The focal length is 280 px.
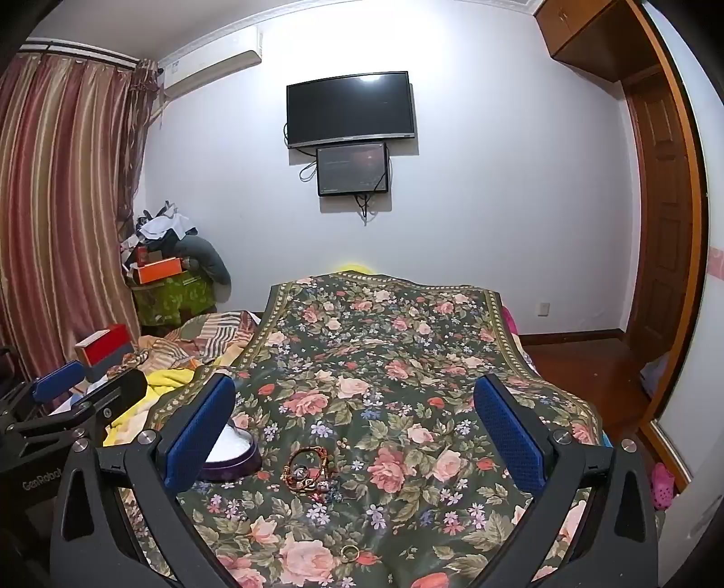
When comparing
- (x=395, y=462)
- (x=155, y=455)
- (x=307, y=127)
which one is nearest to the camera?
(x=155, y=455)

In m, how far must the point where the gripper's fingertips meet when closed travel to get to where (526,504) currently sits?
0.206

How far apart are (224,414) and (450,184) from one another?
163.1 centimetres

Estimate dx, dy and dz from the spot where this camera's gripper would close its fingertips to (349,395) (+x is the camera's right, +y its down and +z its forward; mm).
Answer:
(-6, 105, 265)

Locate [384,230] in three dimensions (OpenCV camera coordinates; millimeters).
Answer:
(185, -399, 1583)

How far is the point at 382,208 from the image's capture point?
154.5 cm

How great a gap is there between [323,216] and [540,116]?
1586 mm

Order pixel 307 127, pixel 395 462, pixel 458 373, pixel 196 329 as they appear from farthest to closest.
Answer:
pixel 307 127, pixel 196 329, pixel 458 373, pixel 395 462

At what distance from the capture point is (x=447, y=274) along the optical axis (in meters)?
1.602

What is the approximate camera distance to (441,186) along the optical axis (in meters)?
1.448

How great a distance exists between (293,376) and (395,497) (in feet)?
0.869

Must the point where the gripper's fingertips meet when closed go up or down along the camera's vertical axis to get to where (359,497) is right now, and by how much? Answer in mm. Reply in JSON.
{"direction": "down", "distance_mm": 176}

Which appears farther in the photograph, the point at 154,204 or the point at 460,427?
the point at 154,204

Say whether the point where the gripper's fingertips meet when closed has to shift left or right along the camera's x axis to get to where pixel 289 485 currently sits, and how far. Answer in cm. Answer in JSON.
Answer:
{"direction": "left", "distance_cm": 7.4}

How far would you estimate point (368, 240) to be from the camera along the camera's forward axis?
161.7 centimetres

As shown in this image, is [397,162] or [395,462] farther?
[397,162]

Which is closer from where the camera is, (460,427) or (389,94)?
(460,427)

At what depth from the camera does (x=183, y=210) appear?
67.61 inches

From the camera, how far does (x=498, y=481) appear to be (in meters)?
0.193

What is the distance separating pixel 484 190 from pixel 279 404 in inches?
61.56

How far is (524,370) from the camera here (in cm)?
57.9

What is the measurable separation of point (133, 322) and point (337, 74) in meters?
2.091

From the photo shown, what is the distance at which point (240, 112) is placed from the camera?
146.6 centimetres

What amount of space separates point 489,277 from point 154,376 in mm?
1694

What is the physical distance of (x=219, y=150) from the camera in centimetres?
156.4

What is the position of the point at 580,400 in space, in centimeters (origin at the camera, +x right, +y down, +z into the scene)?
(36.1, 16.0, 31.1)

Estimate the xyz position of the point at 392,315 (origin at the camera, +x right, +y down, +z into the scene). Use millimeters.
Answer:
(117, 48, 826)
